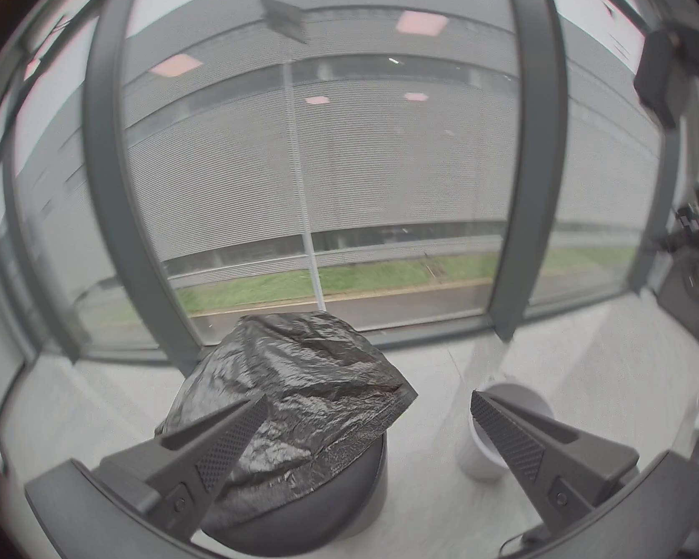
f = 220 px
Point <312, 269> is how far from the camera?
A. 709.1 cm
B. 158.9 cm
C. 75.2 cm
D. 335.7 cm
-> C
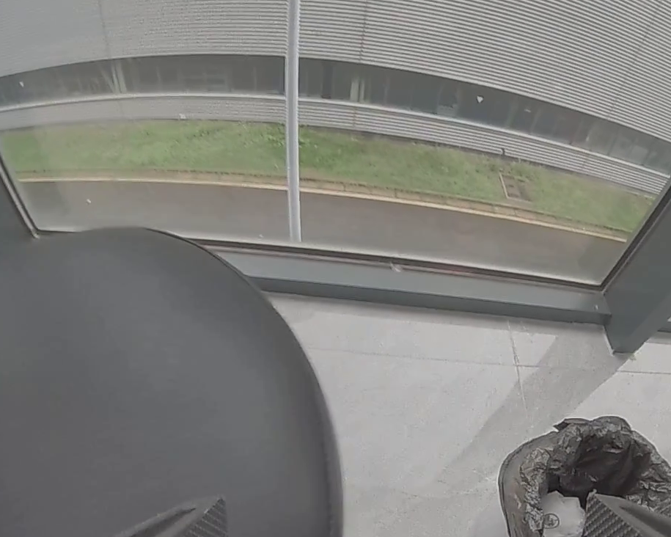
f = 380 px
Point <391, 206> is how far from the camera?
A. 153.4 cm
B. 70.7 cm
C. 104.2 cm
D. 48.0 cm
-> B
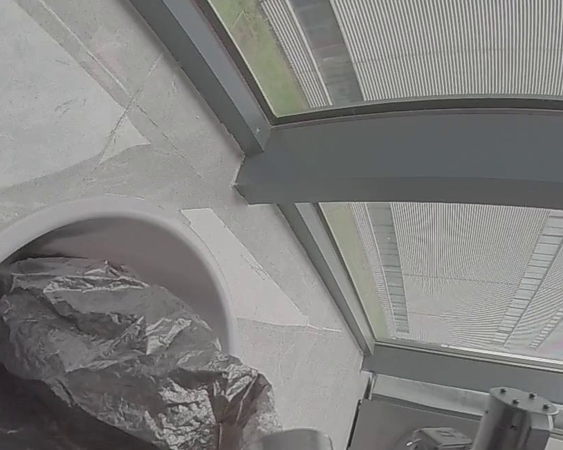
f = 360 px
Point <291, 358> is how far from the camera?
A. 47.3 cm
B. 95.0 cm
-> B
